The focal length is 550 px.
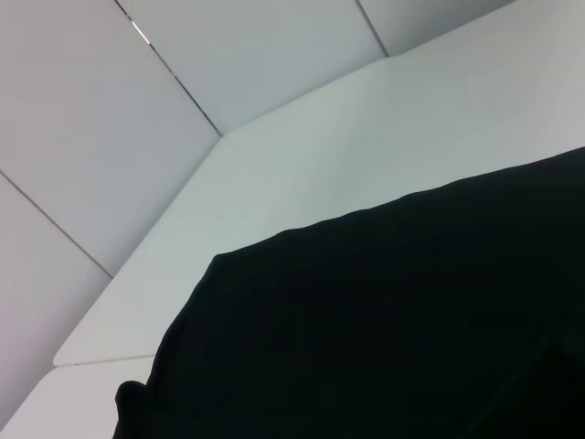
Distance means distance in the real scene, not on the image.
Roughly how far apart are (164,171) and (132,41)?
244 mm

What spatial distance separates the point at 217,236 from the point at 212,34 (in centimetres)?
40.9

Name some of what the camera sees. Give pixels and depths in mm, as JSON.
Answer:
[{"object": "shirt", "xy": [394, 339], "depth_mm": 422}]

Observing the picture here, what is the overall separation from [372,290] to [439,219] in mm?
90

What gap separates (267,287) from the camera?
1.948 feet

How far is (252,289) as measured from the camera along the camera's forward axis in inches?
23.94

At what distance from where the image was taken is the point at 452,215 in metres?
0.492

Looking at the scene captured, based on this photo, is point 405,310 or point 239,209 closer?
point 405,310

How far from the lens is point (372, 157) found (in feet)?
2.206

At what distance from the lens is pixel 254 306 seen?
58.0 cm

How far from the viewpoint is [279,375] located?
1.547 feet

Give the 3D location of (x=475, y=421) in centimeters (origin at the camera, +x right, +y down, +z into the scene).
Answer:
(10.5, 11.8, 32.9)

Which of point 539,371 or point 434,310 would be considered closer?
point 539,371

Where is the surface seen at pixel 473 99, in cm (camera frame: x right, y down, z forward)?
(19.9, -13.8, 63.0)

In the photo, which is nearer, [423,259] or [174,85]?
[423,259]

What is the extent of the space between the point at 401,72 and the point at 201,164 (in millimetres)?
469

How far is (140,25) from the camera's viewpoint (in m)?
1.030

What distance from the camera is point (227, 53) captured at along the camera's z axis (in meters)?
1.004
